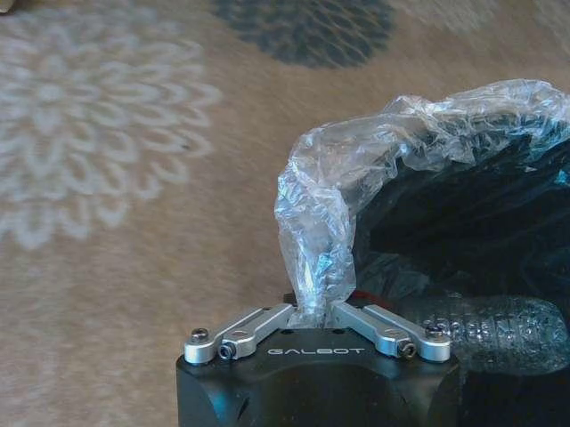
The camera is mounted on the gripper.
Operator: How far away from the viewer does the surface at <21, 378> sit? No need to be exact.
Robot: Depth: 35 cm.
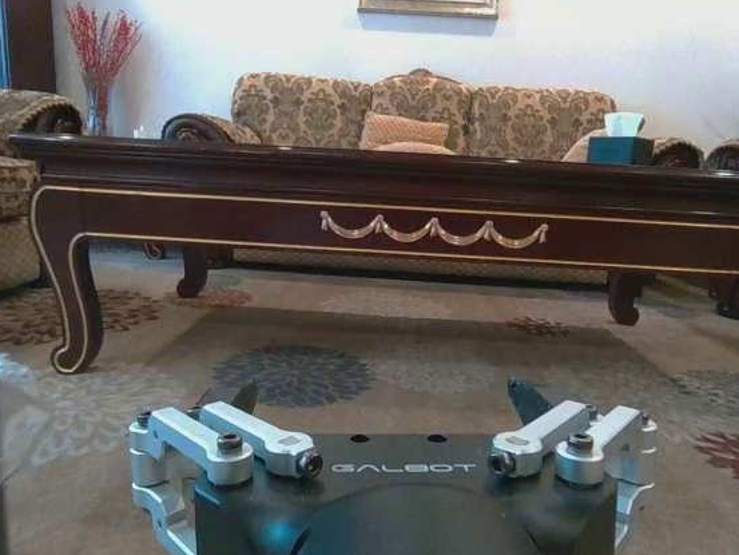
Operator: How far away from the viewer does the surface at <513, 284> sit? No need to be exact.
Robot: Depth: 234 cm.
